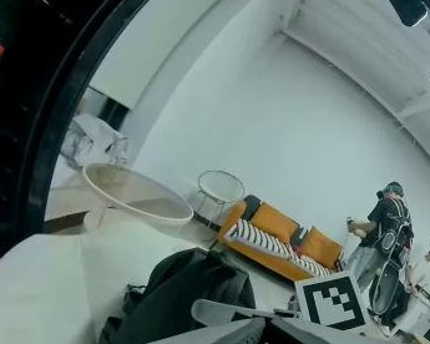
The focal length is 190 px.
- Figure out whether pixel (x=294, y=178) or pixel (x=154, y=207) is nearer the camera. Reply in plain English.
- Of pixel (x=154, y=207) and pixel (x=294, y=178), the lower depth value goes to pixel (x=154, y=207).
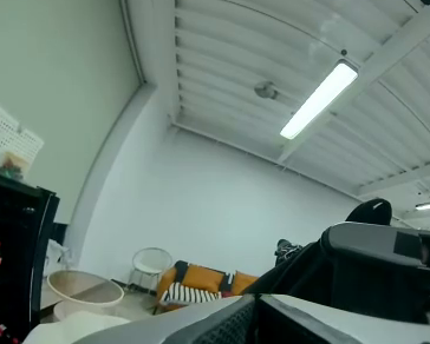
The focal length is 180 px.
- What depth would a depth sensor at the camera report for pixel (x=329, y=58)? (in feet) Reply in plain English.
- From the viewpoint of this photo, pixel (x=329, y=58) is 4.6 feet away.
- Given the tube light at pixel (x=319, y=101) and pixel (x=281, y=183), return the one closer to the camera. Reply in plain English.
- In the comparison between the tube light at pixel (x=319, y=101) and pixel (x=281, y=183), the closer to the camera is the tube light at pixel (x=319, y=101).
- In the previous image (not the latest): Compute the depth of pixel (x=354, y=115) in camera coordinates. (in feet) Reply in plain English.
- The distance from the camera to pixel (x=354, y=115) is 7.0 feet.
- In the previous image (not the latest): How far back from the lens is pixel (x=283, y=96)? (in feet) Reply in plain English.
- Pixel (x=283, y=96) lies at roughly 7.6 feet from the camera.
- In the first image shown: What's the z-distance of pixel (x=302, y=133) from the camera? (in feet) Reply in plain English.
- The range from the camera to pixel (x=302, y=133) is 7.4 feet.
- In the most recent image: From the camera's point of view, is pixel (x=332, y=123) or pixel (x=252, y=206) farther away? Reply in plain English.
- Given pixel (x=252, y=206) and pixel (x=332, y=123), the farther one from the lens is pixel (x=252, y=206).
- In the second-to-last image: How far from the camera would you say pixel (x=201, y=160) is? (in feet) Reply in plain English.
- The camera's distance to pixel (x=201, y=160) comes out to 7.9 feet.
